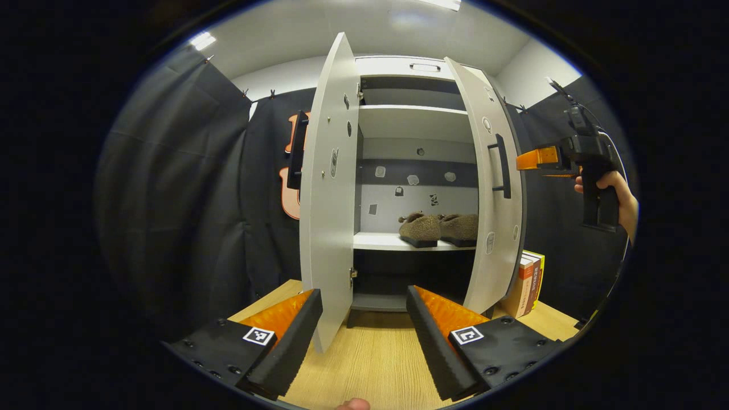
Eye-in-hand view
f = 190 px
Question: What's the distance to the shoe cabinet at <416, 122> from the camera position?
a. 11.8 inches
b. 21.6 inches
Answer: b

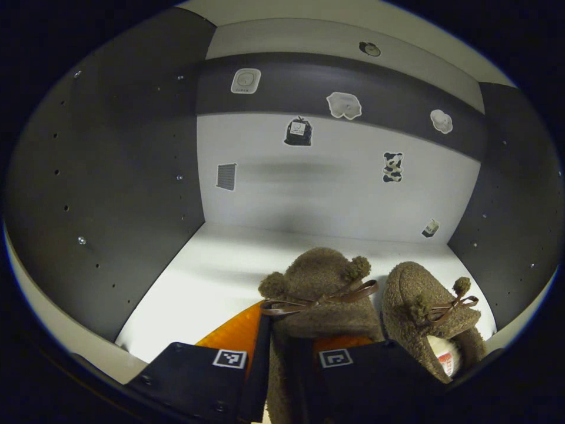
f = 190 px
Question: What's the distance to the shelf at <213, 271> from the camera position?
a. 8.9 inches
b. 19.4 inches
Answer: a

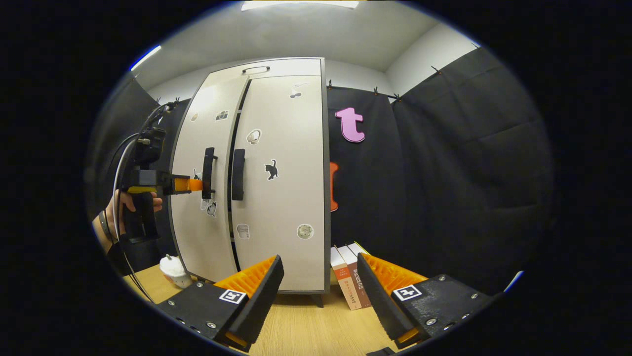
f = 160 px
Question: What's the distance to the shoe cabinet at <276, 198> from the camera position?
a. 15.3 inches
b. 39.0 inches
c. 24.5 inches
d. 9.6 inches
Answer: a

